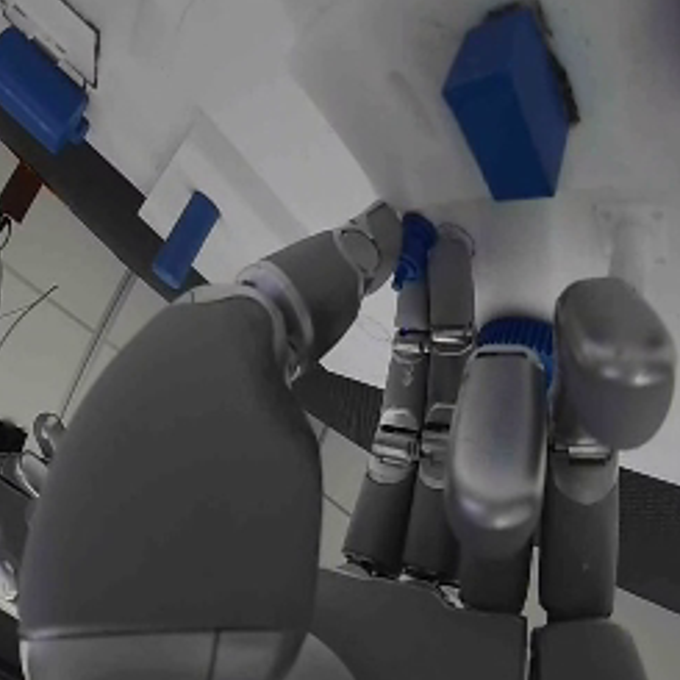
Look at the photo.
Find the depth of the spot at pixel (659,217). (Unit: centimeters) 6.7 centimetres
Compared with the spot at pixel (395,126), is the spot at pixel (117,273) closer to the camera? no
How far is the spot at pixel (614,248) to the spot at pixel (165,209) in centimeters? 22.5 centimetres
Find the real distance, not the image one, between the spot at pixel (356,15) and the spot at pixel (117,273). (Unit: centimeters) 203.2 centimetres
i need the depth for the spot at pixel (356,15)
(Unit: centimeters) 6.7 centimetres
